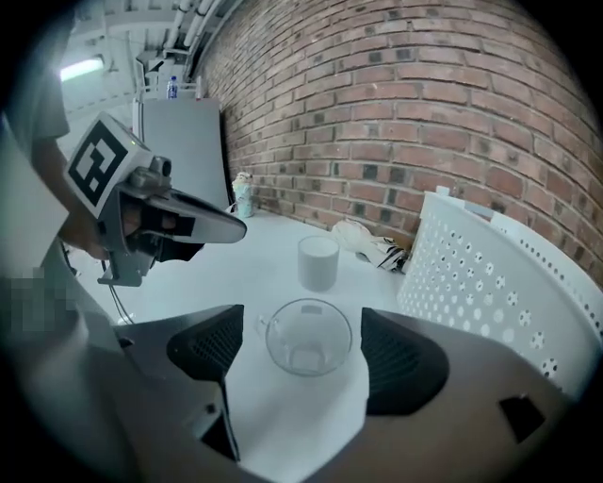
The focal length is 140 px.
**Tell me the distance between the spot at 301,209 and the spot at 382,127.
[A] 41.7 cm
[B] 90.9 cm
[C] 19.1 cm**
[A]

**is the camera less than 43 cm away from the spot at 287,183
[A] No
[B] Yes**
[A]

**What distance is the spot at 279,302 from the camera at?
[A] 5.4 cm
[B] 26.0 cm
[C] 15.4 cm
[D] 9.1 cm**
[B]

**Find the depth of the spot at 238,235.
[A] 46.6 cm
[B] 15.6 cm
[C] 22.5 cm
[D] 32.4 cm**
[B]

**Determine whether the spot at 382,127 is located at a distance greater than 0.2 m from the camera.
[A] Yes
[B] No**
[A]

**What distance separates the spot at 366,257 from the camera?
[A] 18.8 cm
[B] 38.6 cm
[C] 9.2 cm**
[B]

